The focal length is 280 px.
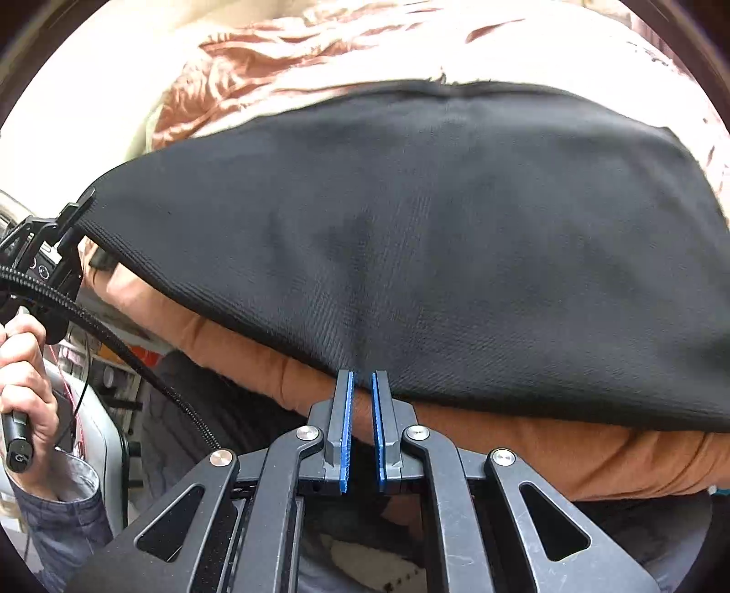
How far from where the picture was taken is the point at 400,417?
0.09m

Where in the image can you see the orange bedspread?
(525, 452)

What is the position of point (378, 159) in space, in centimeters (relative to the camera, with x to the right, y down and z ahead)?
(1.2, -10.8, 18.8)

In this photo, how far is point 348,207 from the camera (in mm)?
169

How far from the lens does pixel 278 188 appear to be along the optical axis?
180 millimetres

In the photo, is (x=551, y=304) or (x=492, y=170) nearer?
(x=551, y=304)

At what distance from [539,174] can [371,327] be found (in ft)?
0.53

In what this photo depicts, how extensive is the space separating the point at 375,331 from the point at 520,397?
7.5 centimetres

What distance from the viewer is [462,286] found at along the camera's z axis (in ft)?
0.46

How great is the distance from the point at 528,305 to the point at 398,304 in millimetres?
67

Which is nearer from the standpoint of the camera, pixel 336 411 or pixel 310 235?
pixel 336 411

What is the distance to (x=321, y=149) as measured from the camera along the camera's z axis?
198 millimetres

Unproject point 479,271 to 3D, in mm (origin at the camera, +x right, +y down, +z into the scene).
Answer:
(62, -21, 143)

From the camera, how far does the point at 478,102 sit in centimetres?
21.5

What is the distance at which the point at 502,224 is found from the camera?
150 mm

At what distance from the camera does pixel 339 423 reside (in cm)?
8.4

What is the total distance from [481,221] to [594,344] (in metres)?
0.09
